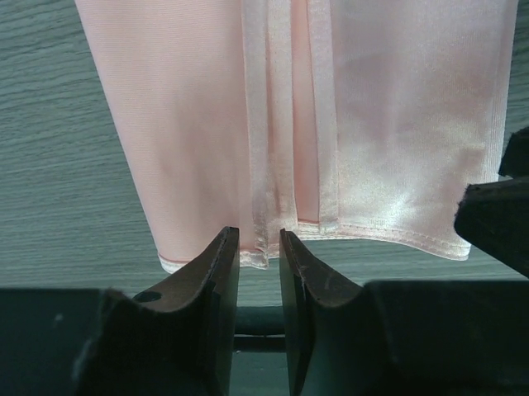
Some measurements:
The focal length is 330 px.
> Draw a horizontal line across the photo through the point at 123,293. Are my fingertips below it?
No.
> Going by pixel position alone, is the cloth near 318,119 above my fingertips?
Yes.
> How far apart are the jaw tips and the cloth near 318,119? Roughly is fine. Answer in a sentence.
The straight-line distance between the gripper tips and the cloth near 318,119 is 6 cm.
